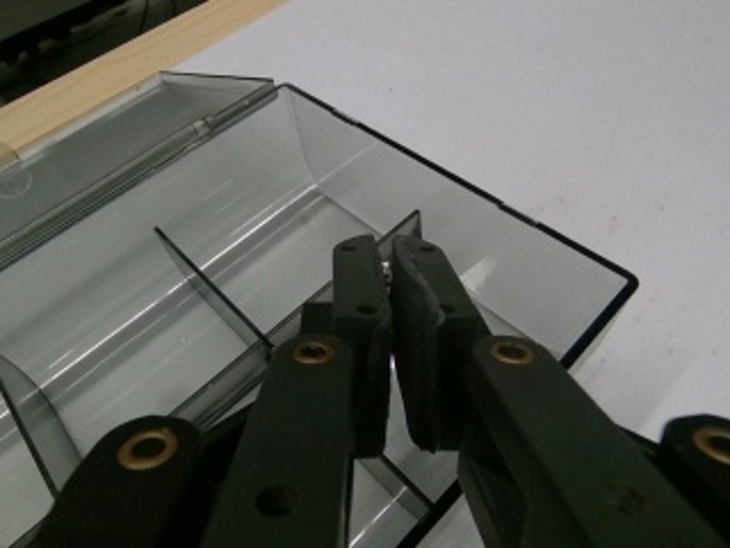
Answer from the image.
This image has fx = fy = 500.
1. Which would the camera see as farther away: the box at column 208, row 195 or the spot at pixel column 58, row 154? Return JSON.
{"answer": "spot at pixel column 58, row 154"}
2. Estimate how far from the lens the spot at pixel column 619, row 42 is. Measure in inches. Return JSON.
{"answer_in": 9.1}
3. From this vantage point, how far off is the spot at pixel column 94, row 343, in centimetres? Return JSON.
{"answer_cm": 15.6}
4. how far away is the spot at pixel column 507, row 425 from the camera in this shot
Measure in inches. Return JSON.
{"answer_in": 2.5}
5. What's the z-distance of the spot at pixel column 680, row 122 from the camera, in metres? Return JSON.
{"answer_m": 0.196}
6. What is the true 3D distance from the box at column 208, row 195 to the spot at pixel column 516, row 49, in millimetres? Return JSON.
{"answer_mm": 165}
